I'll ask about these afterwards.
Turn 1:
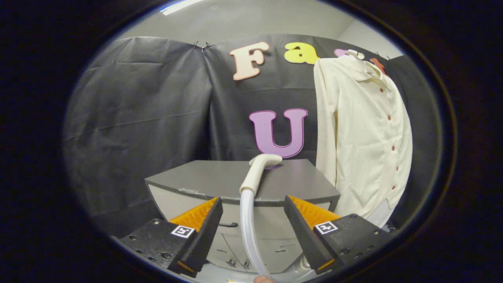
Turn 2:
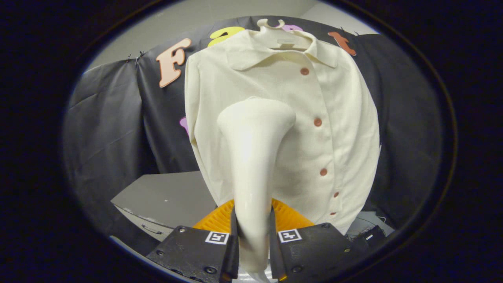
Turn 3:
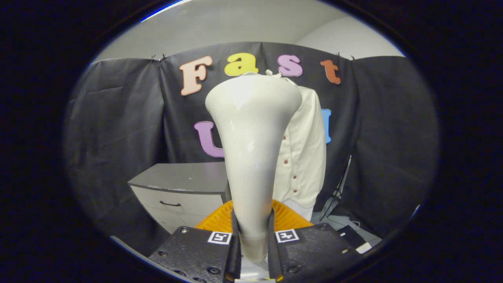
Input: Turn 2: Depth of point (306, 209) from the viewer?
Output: approx. 22.2 cm
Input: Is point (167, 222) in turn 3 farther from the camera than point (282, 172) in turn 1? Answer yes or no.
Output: yes
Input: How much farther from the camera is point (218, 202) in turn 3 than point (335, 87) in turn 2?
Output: 23.9 cm
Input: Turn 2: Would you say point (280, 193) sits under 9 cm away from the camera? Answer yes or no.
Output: no
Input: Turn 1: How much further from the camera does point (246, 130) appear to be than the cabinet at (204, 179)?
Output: approx. 43.6 cm
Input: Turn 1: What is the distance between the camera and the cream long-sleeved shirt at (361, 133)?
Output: approx. 23.9 cm
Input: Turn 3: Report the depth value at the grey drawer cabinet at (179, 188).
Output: approx. 42.3 cm
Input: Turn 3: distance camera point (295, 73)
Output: approx. 74.4 cm
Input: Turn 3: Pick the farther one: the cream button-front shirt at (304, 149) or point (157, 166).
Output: point (157, 166)
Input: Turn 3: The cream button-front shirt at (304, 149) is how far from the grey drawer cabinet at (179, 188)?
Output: approx. 52.5 cm
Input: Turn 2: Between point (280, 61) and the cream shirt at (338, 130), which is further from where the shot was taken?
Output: the cream shirt at (338, 130)
